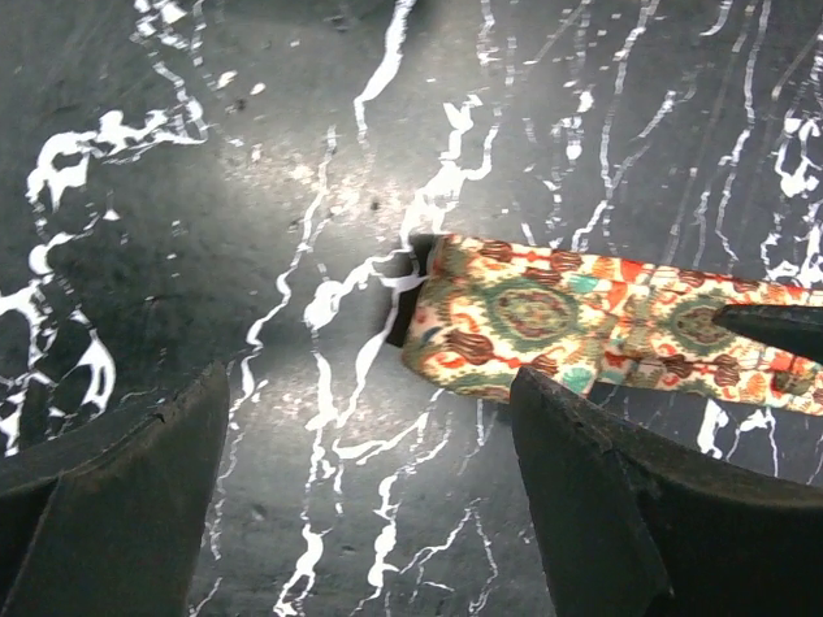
(1) my fingertips and the patterned cloth located at x=587, y=317, less than 64mm apart?
Solution: no
